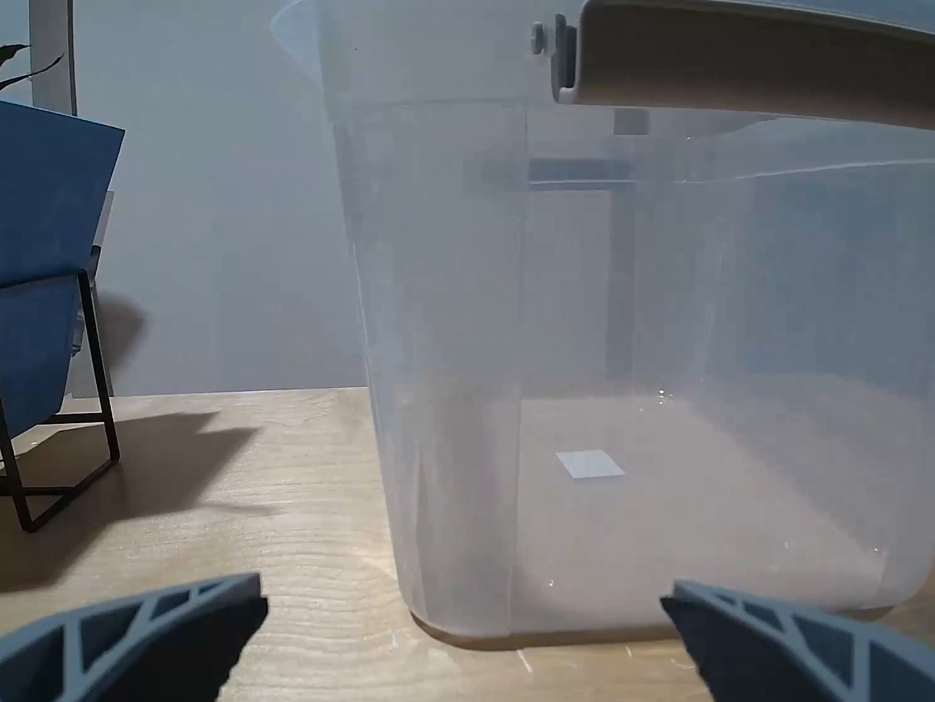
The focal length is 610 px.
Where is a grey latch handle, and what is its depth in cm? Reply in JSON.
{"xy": [638, 50], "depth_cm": 12.2}
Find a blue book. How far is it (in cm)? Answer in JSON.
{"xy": [5, 229], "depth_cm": 31.3}
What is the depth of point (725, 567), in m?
0.221
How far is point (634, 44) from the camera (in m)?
0.121
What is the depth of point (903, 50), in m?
0.124
